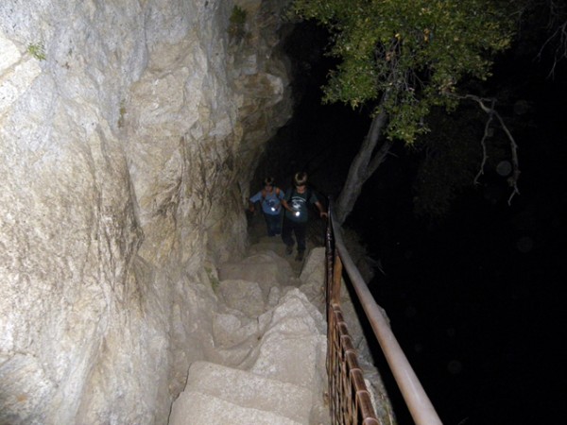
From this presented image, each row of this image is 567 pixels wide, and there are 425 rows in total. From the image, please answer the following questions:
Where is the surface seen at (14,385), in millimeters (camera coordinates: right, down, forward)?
(-1726, 1113, 2236)

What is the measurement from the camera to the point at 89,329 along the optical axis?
2.81m

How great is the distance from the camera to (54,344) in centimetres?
249

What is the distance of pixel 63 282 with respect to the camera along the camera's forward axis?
2.59m

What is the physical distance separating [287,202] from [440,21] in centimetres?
473

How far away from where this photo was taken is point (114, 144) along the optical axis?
3564 mm

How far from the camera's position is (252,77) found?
28.0ft

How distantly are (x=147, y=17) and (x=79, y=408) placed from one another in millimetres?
4600

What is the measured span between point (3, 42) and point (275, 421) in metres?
3.69

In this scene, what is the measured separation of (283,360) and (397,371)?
8.75 ft

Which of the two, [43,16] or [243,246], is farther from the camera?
[243,246]

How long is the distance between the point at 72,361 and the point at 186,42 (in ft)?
15.5

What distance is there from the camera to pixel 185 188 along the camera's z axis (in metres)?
5.60

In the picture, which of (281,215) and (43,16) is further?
(281,215)

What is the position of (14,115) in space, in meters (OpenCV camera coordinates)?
(-1.81, -0.65, 2.35)

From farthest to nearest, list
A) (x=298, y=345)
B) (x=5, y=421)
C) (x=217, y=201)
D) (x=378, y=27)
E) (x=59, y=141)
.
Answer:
(x=217, y=201) → (x=378, y=27) → (x=298, y=345) → (x=59, y=141) → (x=5, y=421)

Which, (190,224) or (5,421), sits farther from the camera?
(190,224)

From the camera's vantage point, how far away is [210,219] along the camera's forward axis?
284 inches

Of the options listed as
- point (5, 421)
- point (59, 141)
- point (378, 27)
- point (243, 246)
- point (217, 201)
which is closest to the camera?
point (5, 421)

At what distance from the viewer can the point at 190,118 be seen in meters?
5.21

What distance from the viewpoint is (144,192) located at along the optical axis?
427 cm

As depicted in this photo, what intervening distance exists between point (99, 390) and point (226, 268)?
4.20m

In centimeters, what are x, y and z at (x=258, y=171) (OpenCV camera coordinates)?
(-99, -163, 1382)
